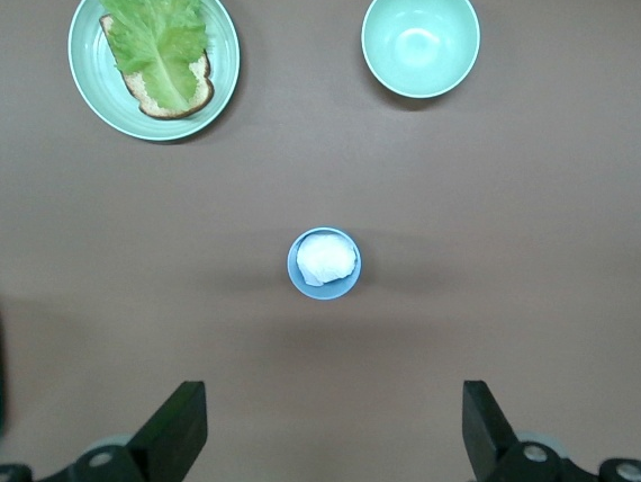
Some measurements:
Find: distance between gripper tips and the white-filled blue cup. Use centimetres.
Answer: about 35.4 cm
